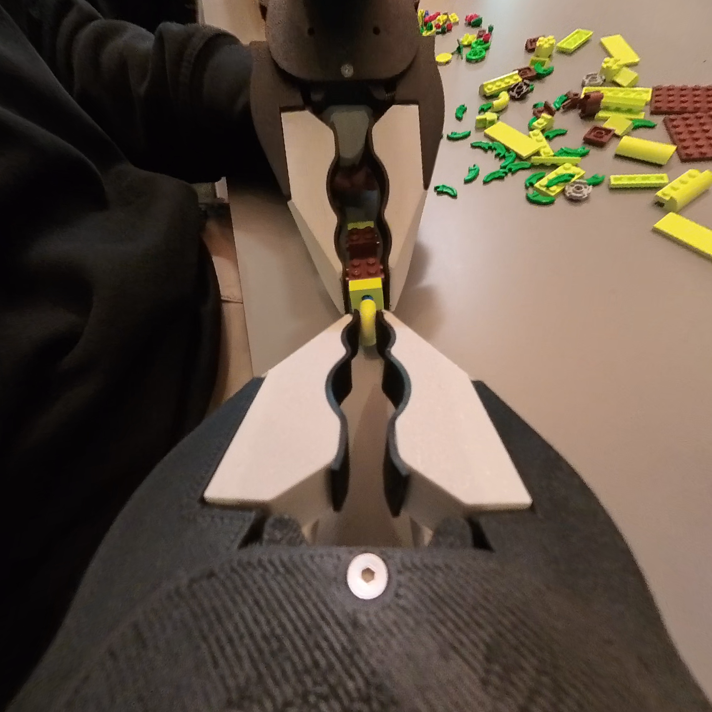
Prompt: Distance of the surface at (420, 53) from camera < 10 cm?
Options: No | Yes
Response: No

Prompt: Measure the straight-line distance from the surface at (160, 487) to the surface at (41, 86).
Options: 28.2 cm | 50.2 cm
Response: 28.2 cm

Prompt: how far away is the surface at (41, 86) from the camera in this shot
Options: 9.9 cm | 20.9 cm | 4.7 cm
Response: 20.9 cm

